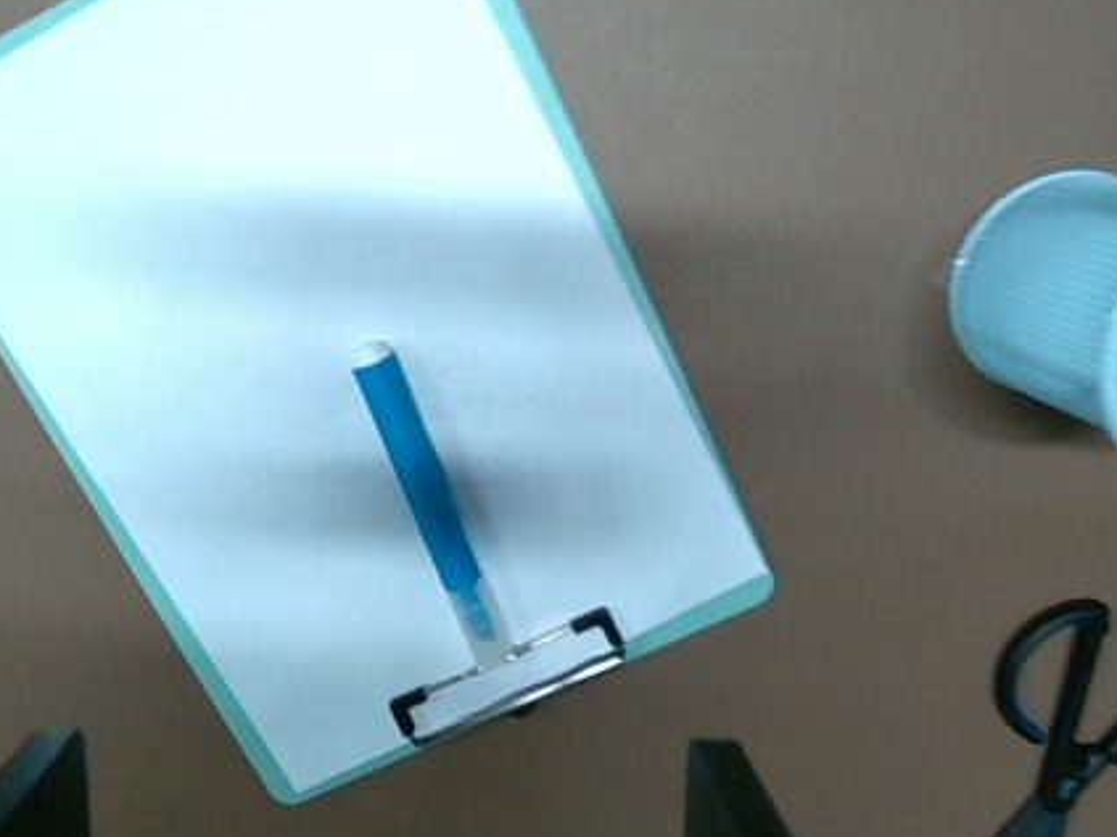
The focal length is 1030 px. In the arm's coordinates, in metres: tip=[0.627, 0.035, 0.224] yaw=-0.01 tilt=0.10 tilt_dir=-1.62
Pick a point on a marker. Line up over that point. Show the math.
Marker: at (423, 481)
Spot straight below the gripper: (431, 424)
Offset right in the picture ≈ -0.003 m
Offset up in the picture ≈ -0.019 m
Picture right, in the arm's axes = (cos(yaw), sin(yaw)) = (cos(-0.01), sin(-0.01)) = (1.000, -0.010)
Picture up, in the arm's axes = (-sin(yaw), cos(yaw)) = (0.010, 1.000)
Move = offset right * picture right + offset up * picture up = -0.003 * (1.000, -0.010) + (-0.019) * (0.010, 1.000) = (-0.003, -0.019) m
Goal = tip + move = (0.627, 0.035) + (-0.003, -0.019) = (0.624, 0.016) m
Length of the move = sqrt((-0.003)^2 + (-0.019)^2) = 0.019 m
Lined up before moving (within 0.02 m)? 0.019 < 0.02, so yes
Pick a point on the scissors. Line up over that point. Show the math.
Scissors: at (1076, 759)
Spot straight below the gripper: (431, 424)
Offset right in the picture ≈ 0.260 m
Offset up in the picture ≈ -0.143 m
Picture right, in the arm's axes = (cos(yaw), sin(yaw)) = (cos(-0.01), sin(-0.01)) = (1.000, -0.010)
Picture up, in the arm's axes = (-sin(yaw), cos(yaw)) = (0.010, 1.000)
Move = offset right * picture right + offset up * picture up = 0.260 * (1.000, -0.010) + (-0.143) * (0.010, 1.000) = (0.259, -0.146) m
Goal = tip + move = (0.627, 0.035) + (0.259, -0.146) = (0.886, -0.111) m
Length of the move = sqrt(0.259^2 + (-0.146)^2) = 0.297 m
Lined up before moving (within 0.02 m)? 0.297 >= 0.02, so no
